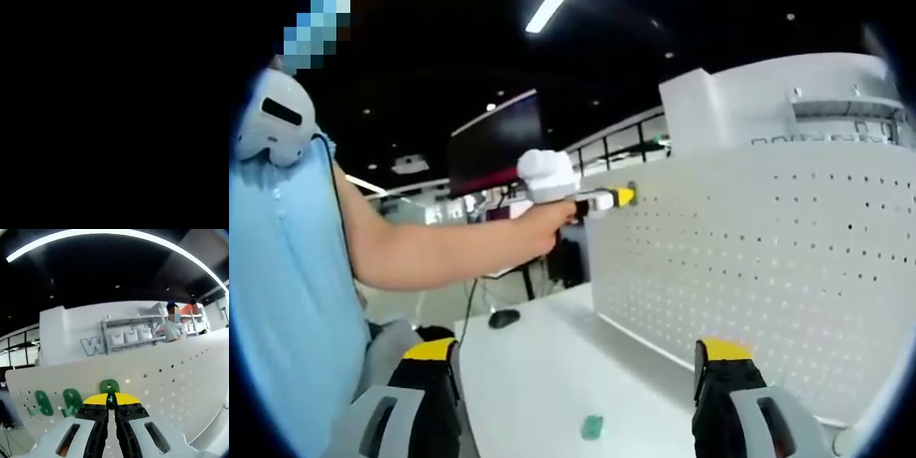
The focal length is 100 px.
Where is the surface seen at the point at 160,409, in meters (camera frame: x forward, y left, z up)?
(0.131, -0.079, -0.110)

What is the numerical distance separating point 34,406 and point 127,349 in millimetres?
2401

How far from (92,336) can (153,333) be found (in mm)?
1633

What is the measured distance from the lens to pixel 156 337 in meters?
2.275

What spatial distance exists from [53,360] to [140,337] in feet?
6.714

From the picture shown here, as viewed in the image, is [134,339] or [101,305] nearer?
[134,339]

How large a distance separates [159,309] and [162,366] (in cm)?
266.2

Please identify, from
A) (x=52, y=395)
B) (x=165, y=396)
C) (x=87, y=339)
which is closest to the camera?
(x=52, y=395)

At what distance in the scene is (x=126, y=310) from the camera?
2.806 m

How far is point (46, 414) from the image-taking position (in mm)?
101

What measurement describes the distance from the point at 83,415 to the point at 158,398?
0.405 ft

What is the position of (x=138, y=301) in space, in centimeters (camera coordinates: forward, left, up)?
(290.6, -74.2, 129.4)

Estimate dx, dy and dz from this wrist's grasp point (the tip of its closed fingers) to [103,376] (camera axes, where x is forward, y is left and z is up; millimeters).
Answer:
(1, 5, 12)

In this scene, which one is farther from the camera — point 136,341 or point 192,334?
point 192,334

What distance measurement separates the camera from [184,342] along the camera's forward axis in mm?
151

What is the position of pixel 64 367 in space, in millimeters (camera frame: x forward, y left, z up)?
(116, 64, -30)

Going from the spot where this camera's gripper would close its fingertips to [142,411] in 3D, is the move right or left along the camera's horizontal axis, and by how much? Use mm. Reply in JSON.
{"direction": "right", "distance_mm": 31}

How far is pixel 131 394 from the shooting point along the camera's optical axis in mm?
126

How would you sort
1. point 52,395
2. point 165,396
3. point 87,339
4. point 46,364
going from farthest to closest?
point 87,339 → point 46,364 → point 165,396 → point 52,395

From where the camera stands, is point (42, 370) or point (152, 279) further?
point (152, 279)

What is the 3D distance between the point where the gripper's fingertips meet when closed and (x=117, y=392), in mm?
17

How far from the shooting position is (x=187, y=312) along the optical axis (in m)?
3.177

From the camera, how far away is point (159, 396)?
133mm

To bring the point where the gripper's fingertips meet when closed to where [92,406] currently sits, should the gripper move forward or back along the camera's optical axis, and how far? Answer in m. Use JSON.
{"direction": "back", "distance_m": 0.048}

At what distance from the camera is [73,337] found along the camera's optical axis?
247.8 cm

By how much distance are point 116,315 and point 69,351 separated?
62.32 inches

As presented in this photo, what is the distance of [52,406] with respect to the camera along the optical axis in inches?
4.13
